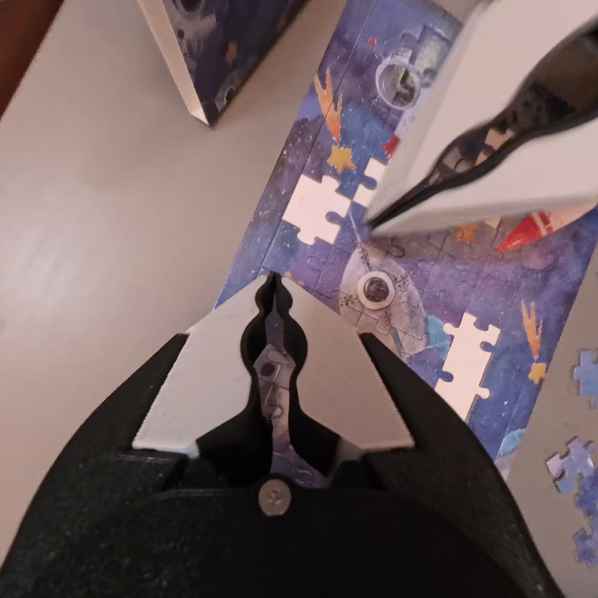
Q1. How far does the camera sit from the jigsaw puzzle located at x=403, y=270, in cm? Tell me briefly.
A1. From the lens, the jigsaw puzzle located at x=403, y=270 is about 17.7 cm away.

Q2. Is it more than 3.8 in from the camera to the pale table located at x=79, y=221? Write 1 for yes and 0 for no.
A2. 1

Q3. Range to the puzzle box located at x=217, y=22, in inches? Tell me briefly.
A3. From the viewpoint of this photo, the puzzle box located at x=217, y=22 is 4.5 in away.

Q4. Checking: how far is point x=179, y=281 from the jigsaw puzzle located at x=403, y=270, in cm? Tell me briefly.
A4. The distance separating point x=179, y=281 and the jigsaw puzzle located at x=403, y=270 is roughly 12.5 cm.

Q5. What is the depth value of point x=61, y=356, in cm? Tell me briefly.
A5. The camera is separated from point x=61, y=356 by 12.9 cm.

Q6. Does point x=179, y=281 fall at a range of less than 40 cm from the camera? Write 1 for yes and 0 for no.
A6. 1

